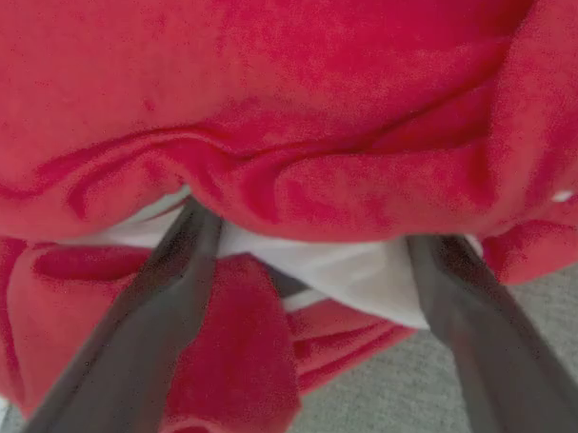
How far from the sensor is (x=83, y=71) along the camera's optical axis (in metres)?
0.087

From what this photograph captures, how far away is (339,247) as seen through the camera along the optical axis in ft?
0.309

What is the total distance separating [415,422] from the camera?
0.332 feet

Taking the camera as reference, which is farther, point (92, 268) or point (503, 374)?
point (92, 268)

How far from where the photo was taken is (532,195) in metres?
0.076

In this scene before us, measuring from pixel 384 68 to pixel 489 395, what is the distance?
0.054m

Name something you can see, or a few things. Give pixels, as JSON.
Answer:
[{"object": "garment", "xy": [220, 15]}]

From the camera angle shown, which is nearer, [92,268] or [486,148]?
[486,148]

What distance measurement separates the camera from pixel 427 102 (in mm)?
81

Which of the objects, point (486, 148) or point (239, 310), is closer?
point (486, 148)

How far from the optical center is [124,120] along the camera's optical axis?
87 millimetres

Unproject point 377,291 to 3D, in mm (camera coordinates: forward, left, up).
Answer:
(94, -18, -15)

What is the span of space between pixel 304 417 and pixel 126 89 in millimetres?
81

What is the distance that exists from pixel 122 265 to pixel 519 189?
0.083 m

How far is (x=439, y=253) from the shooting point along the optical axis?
0.084 metres

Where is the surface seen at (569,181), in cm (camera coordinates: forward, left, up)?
(7.6, -4.7, 0.6)

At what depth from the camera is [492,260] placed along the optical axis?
0.088m

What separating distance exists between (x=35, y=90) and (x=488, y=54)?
0.084 metres
